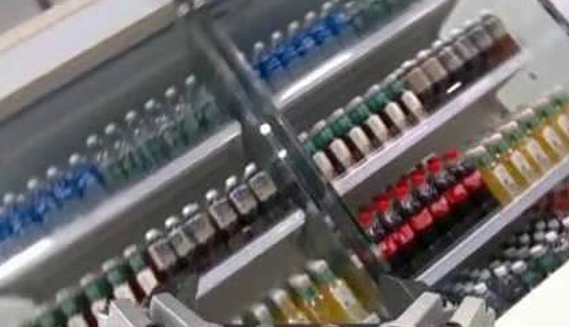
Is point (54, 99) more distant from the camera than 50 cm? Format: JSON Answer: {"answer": true}
